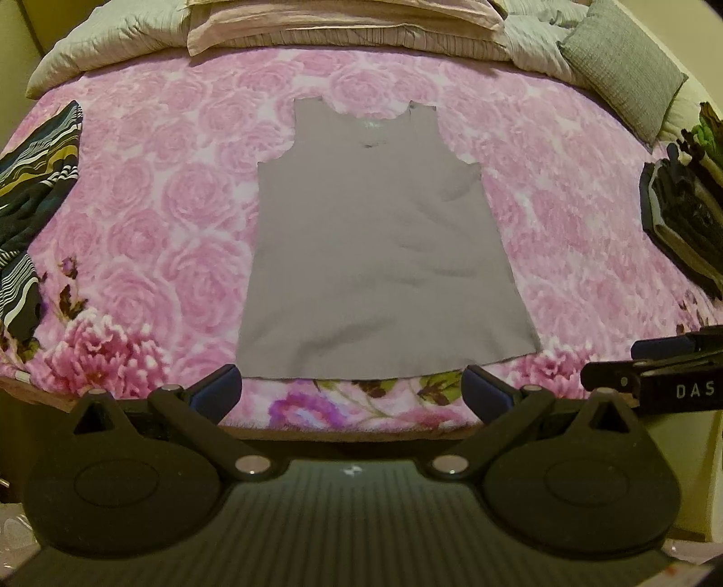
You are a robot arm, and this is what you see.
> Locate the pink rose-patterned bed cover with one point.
149,216
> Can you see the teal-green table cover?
no
